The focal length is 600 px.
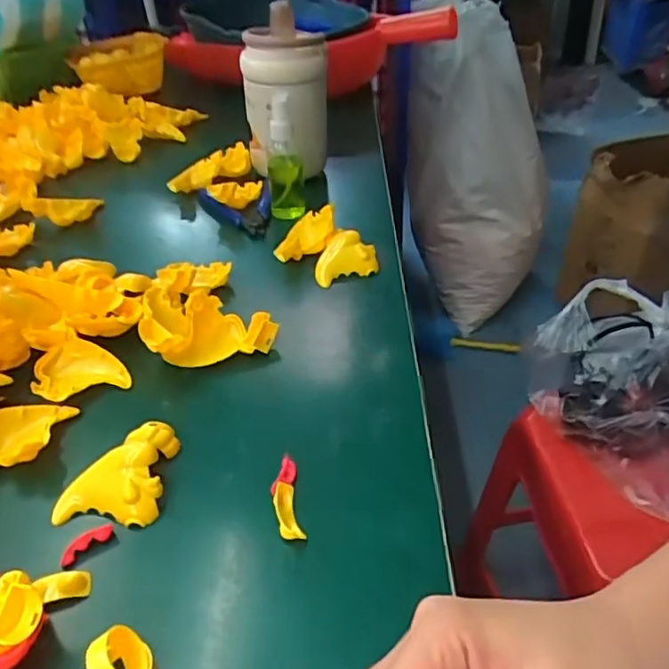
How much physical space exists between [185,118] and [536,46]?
2.062 meters

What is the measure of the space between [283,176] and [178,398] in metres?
0.293

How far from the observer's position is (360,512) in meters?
0.341

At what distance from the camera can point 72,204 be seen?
604 mm

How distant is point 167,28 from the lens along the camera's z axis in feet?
3.949

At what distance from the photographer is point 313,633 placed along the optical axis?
0.953ft

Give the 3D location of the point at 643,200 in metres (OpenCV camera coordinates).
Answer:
(0.650, -0.282, 1.264)

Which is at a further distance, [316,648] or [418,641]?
[316,648]

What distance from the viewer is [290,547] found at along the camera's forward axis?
12.59 inches

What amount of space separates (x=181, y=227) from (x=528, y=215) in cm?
119.1

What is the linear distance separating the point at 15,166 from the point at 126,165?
4.67 inches

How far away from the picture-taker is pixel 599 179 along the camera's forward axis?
138.4 centimetres

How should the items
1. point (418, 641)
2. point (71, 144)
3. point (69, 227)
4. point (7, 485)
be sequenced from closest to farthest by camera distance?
point (418, 641) → point (7, 485) → point (69, 227) → point (71, 144)

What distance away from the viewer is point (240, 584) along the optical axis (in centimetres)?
30.1

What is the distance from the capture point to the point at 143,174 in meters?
0.692

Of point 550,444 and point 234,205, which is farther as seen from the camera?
point 550,444

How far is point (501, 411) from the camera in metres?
1.480

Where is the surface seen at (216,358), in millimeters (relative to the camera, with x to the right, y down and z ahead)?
(-84, 17, 430)

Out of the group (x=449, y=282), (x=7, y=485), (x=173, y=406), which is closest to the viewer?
(x=7, y=485)

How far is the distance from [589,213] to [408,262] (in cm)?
45.4

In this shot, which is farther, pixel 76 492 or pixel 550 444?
pixel 550 444

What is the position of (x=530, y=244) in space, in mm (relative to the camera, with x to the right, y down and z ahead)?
(524, -241, 1605)

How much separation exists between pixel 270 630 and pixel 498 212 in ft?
4.627
